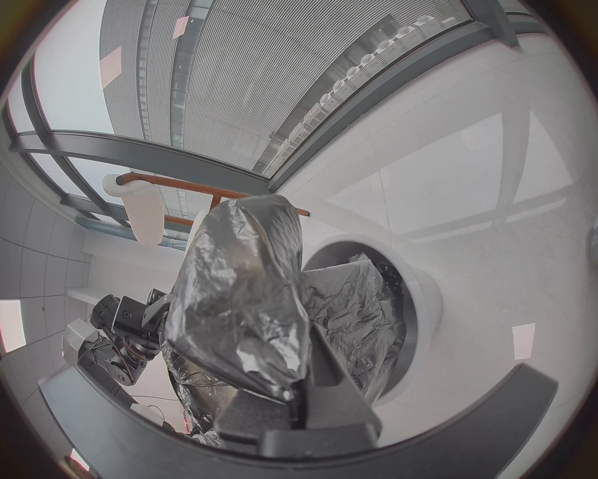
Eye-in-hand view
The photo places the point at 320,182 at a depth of 672 millimeters.
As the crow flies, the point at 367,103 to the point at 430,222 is 497 millimeters.
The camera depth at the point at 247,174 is 1018 millimeters.
